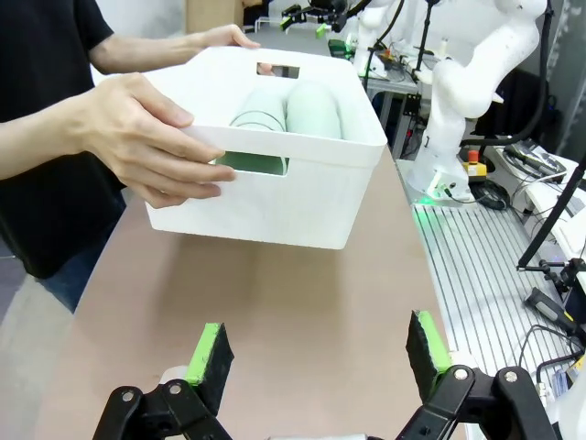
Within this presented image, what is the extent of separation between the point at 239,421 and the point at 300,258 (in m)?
0.295

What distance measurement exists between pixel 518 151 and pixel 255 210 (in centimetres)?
116.2

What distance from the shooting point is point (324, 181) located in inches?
12.87

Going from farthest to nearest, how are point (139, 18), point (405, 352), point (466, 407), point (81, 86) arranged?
point (139, 18)
point (81, 86)
point (405, 352)
point (466, 407)

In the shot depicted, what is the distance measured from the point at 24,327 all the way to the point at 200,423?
1884 millimetres

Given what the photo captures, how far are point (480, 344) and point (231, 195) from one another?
619 mm

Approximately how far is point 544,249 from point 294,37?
2.278 meters

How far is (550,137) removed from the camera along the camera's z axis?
2.715 meters

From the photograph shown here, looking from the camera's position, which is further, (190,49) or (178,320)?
(190,49)

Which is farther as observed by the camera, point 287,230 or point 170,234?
point 170,234

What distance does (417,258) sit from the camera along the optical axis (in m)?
0.597

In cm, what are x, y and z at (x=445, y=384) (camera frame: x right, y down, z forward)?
(4.7, 4.9, 8.7)

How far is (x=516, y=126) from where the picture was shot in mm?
2117

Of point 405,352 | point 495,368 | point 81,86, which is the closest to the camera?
point 405,352

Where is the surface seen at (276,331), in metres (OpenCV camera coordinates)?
(-0.025, 0.154, 0.472)

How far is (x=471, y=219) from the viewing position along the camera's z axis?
3.041ft

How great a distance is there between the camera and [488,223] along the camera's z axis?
0.923m

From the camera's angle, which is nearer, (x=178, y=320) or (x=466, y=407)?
(x=466, y=407)

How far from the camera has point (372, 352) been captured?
456 mm

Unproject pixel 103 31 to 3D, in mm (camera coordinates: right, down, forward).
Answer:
(-409, -416, 541)

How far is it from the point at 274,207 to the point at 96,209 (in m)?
0.475

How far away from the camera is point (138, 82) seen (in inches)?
9.43

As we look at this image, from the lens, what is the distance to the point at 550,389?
51.0cm
